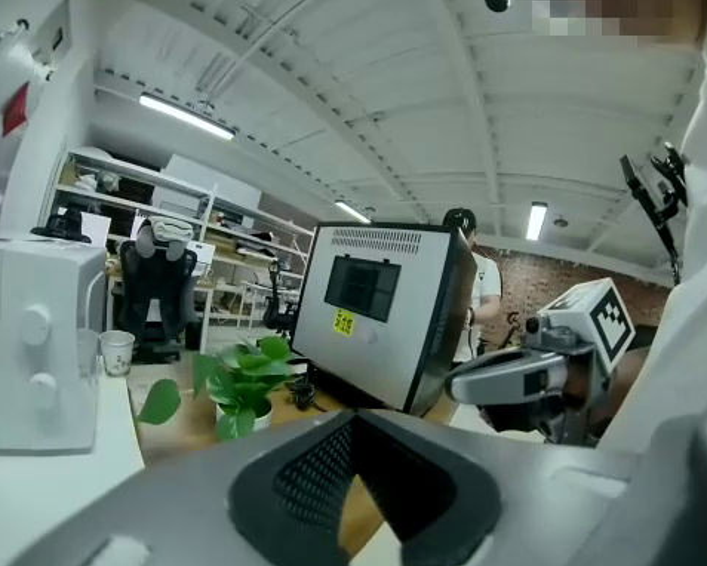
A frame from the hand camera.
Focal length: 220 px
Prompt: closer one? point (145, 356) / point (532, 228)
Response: point (145, 356)

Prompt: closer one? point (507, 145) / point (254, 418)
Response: point (254, 418)

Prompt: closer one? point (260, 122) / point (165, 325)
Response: point (165, 325)

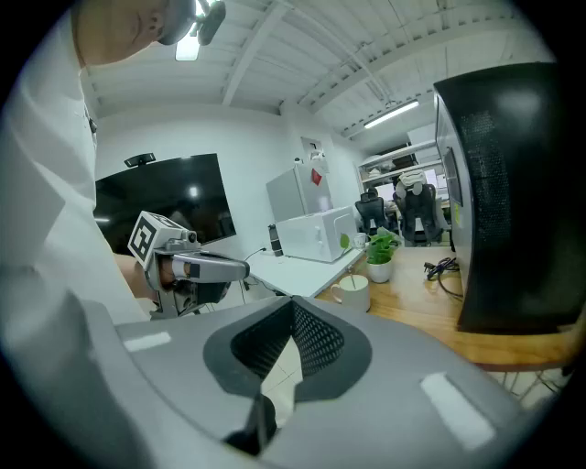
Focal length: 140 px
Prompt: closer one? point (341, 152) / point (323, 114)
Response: point (323, 114)

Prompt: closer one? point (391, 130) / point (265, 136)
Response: point (265, 136)

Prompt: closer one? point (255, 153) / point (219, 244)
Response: point (219, 244)

